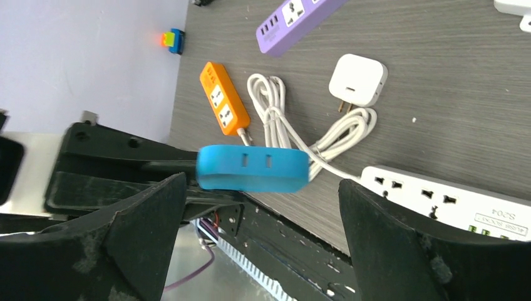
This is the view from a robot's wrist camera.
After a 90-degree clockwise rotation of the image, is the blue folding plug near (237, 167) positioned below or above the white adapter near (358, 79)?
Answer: above
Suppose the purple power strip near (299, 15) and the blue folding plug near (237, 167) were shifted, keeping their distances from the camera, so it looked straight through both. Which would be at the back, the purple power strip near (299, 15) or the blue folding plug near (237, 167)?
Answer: the purple power strip
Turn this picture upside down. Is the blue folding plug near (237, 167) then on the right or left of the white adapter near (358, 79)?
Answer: right
